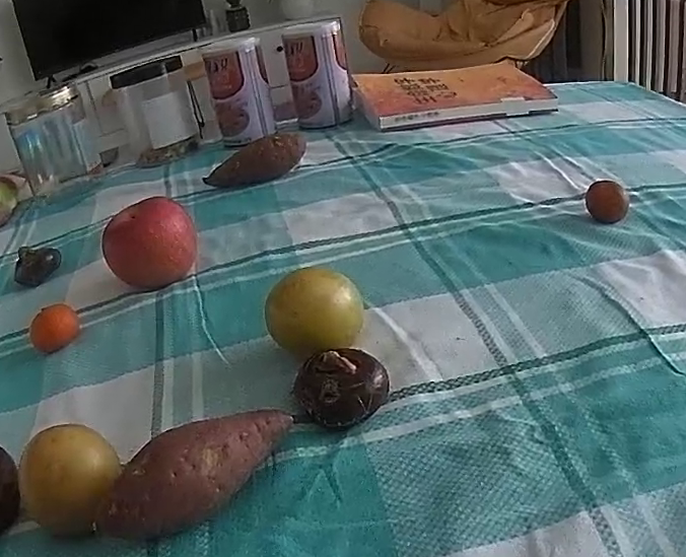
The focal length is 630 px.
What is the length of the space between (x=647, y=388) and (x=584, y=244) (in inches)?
5.92

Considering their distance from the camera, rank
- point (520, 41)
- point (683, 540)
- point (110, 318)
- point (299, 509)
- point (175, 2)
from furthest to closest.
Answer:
point (175, 2) → point (520, 41) → point (110, 318) → point (299, 509) → point (683, 540)

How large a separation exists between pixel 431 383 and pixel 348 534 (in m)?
0.096

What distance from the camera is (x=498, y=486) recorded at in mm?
236

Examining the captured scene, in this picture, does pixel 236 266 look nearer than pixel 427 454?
No

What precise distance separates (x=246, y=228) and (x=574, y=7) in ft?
7.929

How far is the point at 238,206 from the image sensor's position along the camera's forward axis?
0.535 m

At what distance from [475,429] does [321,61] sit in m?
0.508

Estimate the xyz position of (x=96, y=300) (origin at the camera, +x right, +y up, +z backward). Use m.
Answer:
(-0.177, -0.009, -0.432)

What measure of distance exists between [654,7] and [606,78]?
0.406 meters

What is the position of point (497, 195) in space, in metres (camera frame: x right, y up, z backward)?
(0.119, 0.069, -0.480)

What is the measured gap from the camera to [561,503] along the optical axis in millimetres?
225

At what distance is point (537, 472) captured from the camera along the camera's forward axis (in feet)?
0.788

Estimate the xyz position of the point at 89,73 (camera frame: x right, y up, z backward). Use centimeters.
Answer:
(-118.4, 105.0, -274.4)

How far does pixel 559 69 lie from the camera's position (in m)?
2.489

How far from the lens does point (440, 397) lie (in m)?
0.290

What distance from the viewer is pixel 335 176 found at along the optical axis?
0.563 metres

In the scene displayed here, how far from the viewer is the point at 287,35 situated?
659mm

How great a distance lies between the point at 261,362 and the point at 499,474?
0.481ft

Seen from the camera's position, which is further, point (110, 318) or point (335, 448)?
point (110, 318)

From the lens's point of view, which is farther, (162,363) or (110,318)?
(110,318)

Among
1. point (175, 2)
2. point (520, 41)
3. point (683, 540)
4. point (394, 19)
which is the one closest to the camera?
point (683, 540)

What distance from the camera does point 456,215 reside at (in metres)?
0.458
